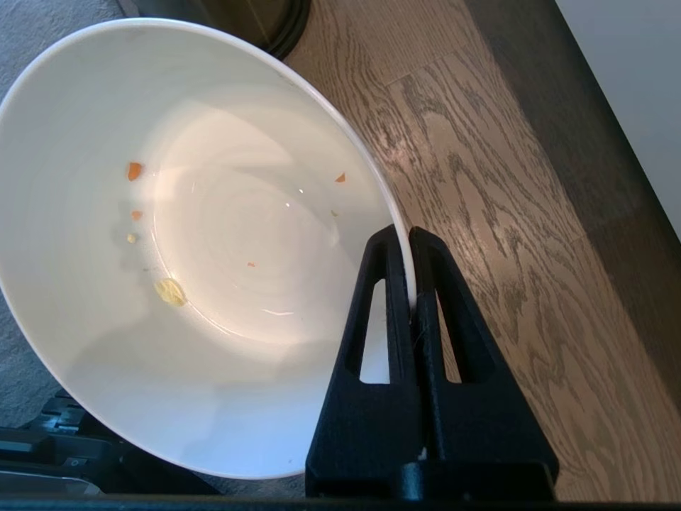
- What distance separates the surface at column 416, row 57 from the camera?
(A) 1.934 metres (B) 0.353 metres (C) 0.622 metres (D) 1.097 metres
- C
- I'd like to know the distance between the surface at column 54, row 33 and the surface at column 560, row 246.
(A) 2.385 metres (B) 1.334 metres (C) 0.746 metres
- C
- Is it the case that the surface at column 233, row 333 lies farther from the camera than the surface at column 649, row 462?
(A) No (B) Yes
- A
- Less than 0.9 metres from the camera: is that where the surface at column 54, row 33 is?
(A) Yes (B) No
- A
